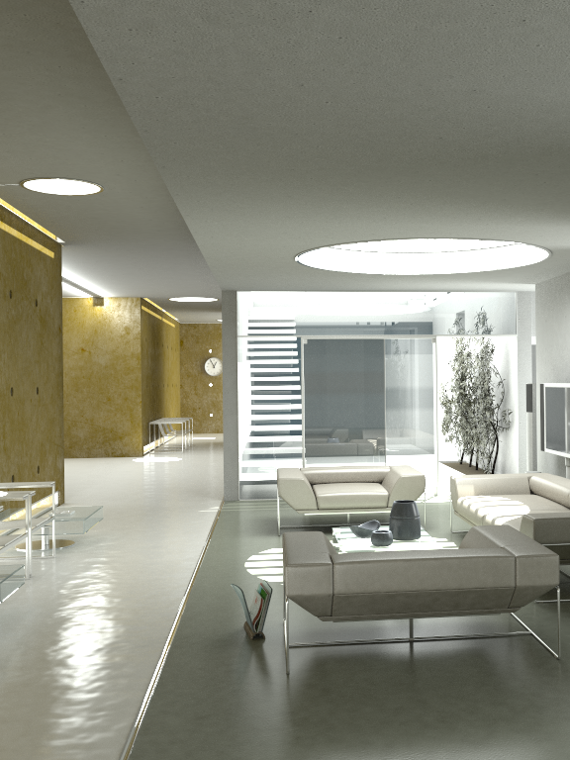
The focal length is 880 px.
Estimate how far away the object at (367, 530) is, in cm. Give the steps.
Endpoints: (352, 531), (380, 524)
Physical size ≈ 24.6 cm
Size in the image = √((380 - 352)² + (531 - 524)²) = 29 px
Distance from the camera = focal length · physical size / size in the image = 880 · 24.6 / 29 = 746.5 cm
